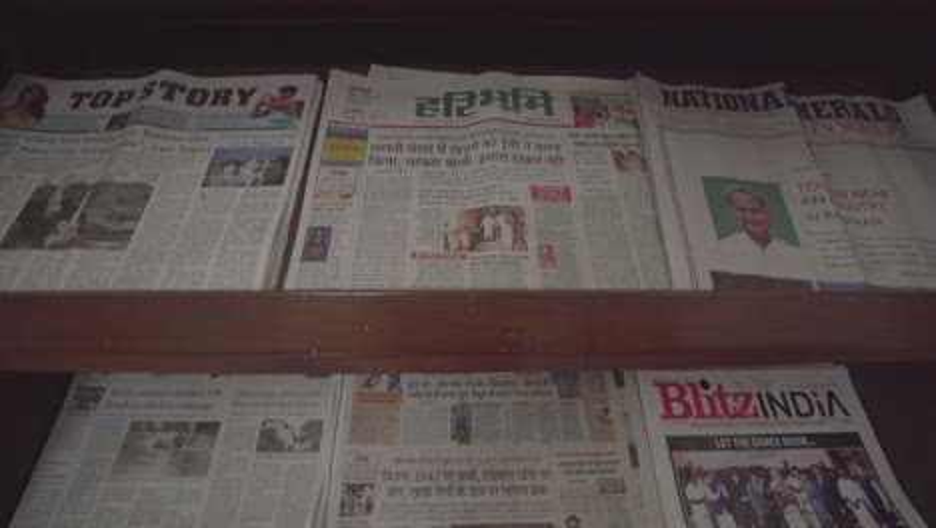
Q1. Not the pixel distance, the real one: how far is the newspaper page at <479, 187> from the surface at <905, 195>? (Unit: centimetres) Round it.
A1. ~43 cm

Q2. So which is further, the surface at <905, 195> or the surface at <875, 47>?
A2. the surface at <875, 47>

Q3. Report the depth value at the newspaper page at <479, 187>. (Unit: centimetres) Round it.
A3. ~60 cm

Q4. Estimate the camera's range to the surface at <203, 101>. (Unit: centimetres) Round it.
A4. ~67 cm

Q5. How far into the scene is the surface at <437, 205>, counting from the camera? (Unit: centimetres) Round it.
A5. ~59 cm

